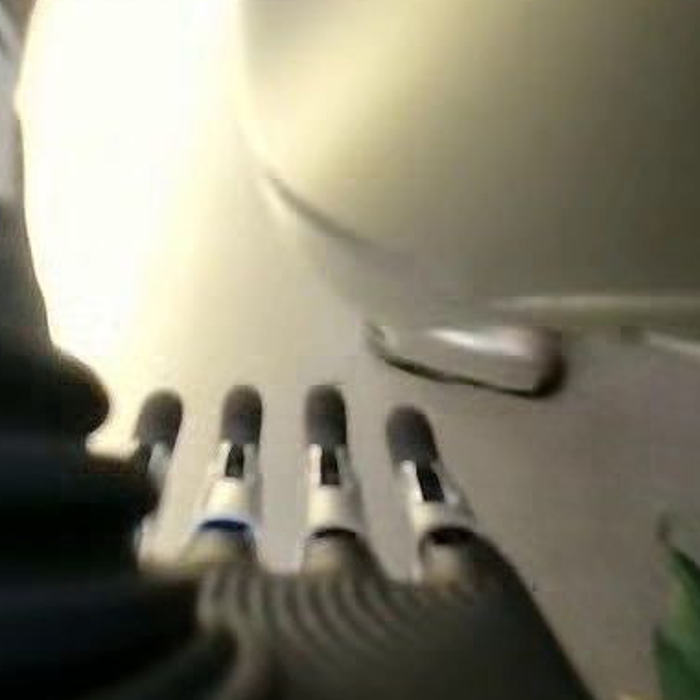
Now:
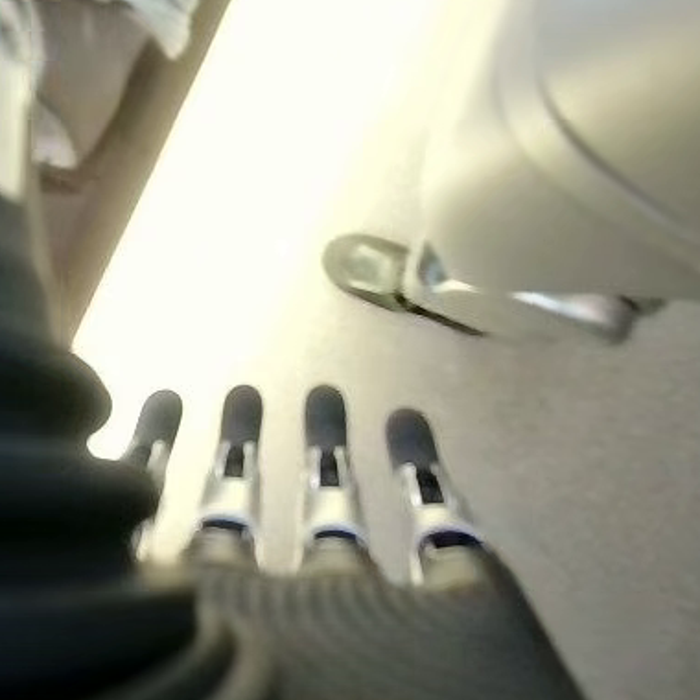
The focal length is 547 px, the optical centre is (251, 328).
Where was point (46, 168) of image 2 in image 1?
out of view
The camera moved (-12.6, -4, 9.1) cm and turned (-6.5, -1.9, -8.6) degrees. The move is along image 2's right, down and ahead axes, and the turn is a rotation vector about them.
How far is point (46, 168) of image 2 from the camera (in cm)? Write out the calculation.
In image 1: out of view, so can't triangulate
Depth by eye ≈ 43.4 cm
